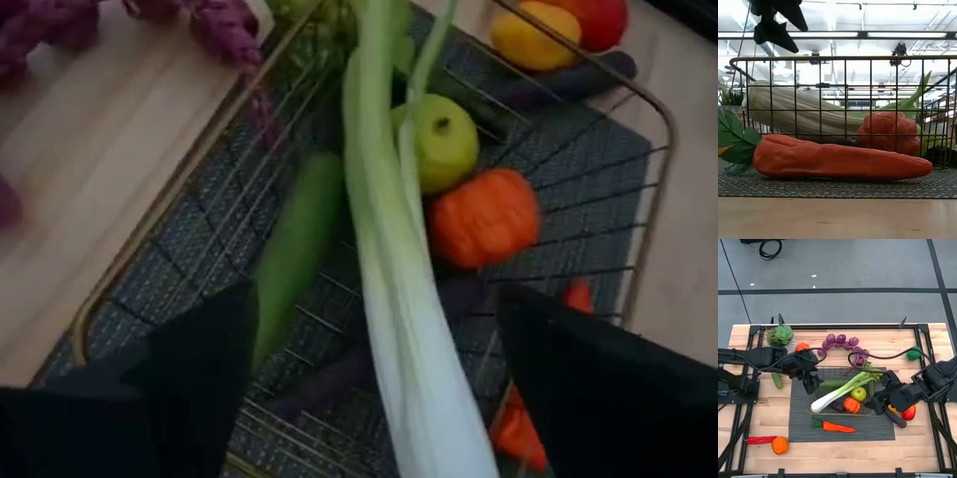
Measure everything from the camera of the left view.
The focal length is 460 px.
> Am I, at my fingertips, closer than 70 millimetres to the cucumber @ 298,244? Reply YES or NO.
NO
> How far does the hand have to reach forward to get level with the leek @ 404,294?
Along where the gripper points, the separation between its tips and the leek @ 404,294 is 118 millimetres.
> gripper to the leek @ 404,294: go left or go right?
Relative to my fingers, the leek @ 404,294 is on my right.
